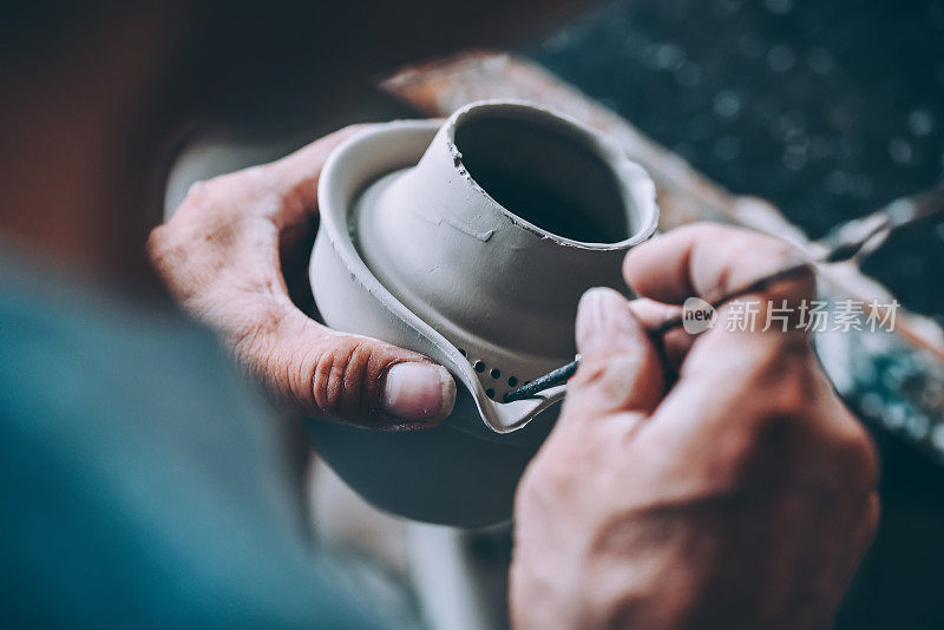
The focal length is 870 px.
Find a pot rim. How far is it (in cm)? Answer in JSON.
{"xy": [399, 309], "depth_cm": 22.4}
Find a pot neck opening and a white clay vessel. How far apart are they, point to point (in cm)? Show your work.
Pot neck opening: at (543, 172), depth ~ 25.7 cm
White clay vessel: at (469, 286), depth ~ 22.8 cm
Gap in the image plane ~ 4.1 cm
Depth gap = 25.7 - 22.8 = 2.9 cm
Distance = sqrt(gap in the image plane**2 + depth gap**2) = sqrt(4.1**2 + 2.9**2) = 5.0 cm
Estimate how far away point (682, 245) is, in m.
0.20
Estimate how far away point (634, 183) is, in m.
0.24
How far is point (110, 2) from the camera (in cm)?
17.6
